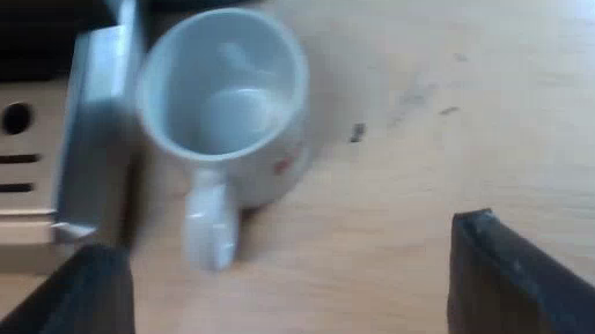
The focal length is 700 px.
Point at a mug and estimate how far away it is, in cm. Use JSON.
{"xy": [221, 91], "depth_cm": 42.8}
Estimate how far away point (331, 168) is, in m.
0.425
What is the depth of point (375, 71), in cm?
44.6
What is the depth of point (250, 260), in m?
0.408
